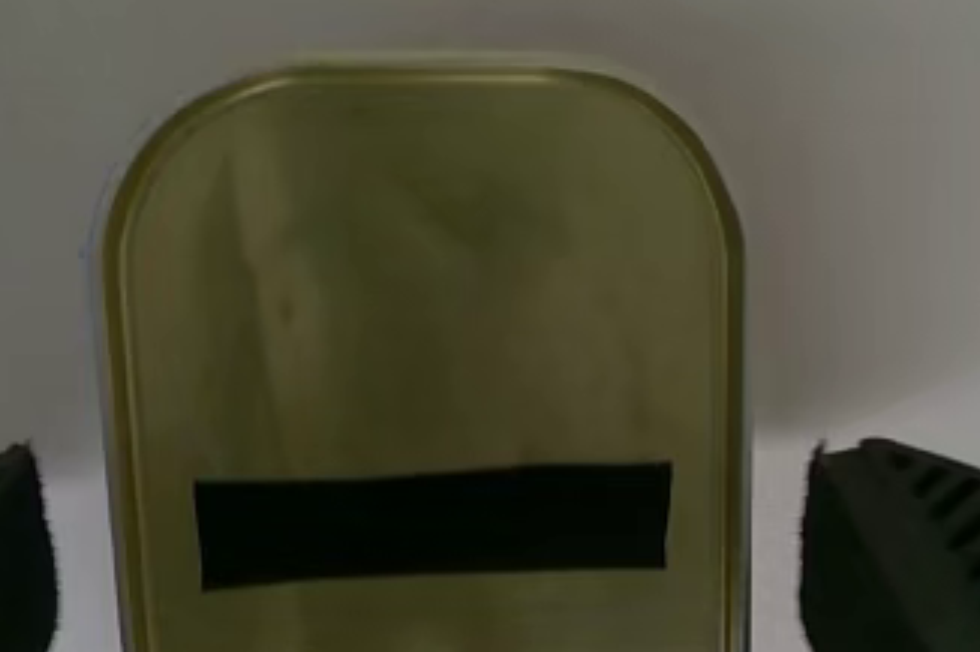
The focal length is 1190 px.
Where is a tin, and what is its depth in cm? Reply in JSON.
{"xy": [422, 283], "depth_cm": 10.4}
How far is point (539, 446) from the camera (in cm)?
10.8
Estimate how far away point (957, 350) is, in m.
0.156
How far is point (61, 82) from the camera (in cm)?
14.3
